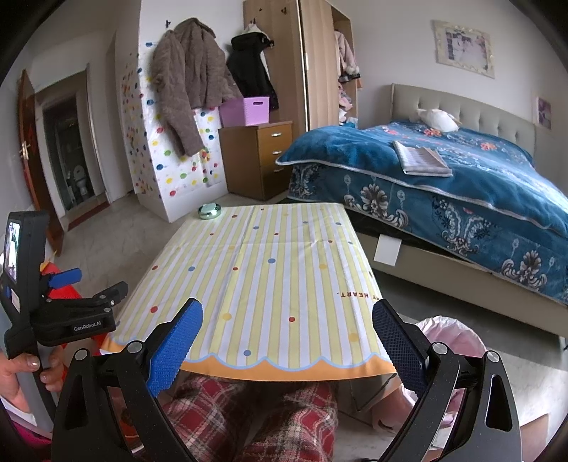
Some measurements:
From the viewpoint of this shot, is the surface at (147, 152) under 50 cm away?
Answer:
no
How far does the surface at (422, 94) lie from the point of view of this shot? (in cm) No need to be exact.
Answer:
162 cm
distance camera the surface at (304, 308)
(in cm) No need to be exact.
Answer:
32 cm
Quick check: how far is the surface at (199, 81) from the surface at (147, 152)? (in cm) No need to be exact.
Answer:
62 cm
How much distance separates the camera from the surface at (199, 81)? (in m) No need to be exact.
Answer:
1.14 m
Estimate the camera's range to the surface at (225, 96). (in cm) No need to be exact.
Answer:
137 cm
